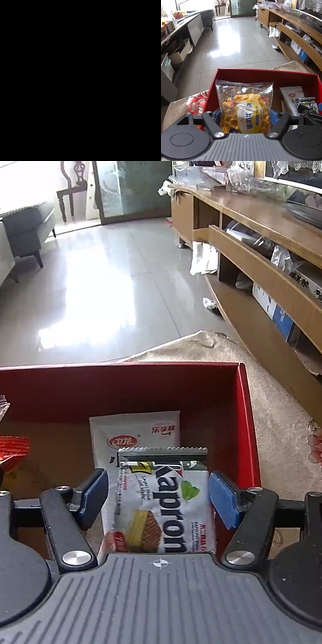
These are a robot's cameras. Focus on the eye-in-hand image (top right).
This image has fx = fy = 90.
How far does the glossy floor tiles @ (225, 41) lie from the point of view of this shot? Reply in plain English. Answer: Along the camera's viewing axis, the glossy floor tiles @ (225, 41) is 103.7 cm out.
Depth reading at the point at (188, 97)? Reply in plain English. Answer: The depth of the point at (188, 97) is 25.3 cm.
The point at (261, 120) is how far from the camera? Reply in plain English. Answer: Looking through the camera, the point at (261, 120) is about 11.4 cm away.
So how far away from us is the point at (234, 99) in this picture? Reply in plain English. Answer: Measured from the camera, the point at (234, 99) is 13.4 cm away.
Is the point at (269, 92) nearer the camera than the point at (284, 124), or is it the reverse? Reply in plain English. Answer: Of the two, the point at (269, 92) and the point at (284, 124), the one nearest the camera is the point at (284, 124).
